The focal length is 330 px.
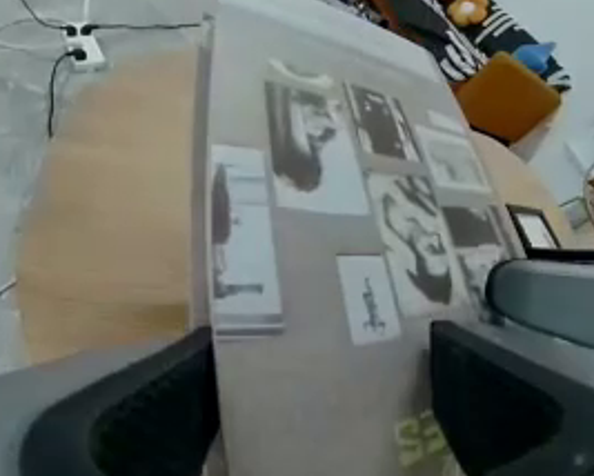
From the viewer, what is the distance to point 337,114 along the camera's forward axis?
10.9cm

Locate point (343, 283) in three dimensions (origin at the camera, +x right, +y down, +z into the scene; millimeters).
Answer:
(13, 14, 98)

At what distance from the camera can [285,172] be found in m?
0.099

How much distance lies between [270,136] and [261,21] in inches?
1.99

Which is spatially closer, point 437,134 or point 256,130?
point 256,130

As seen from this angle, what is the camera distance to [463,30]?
176.4 centimetres

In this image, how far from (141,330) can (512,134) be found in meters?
1.913

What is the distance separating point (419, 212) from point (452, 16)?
7.798 ft

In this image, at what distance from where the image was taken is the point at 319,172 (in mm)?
102

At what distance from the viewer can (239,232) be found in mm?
90

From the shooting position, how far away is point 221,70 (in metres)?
0.099

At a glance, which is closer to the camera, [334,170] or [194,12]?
[334,170]

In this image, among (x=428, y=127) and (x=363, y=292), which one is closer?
(x=363, y=292)

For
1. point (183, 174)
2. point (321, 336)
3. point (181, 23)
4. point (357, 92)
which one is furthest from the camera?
point (181, 23)

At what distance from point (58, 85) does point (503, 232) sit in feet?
3.452

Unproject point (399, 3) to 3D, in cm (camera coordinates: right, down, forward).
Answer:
(59.6, -135.6, 157.9)

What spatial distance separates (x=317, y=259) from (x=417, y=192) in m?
0.046

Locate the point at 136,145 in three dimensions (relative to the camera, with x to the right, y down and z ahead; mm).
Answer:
(-157, -85, 301)

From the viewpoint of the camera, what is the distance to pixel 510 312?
0.380 feet

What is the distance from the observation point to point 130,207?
0.898 ft

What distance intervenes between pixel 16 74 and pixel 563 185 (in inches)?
88.27

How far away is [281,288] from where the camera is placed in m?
0.090

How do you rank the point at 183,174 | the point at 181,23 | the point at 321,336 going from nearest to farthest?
the point at 321,336, the point at 183,174, the point at 181,23
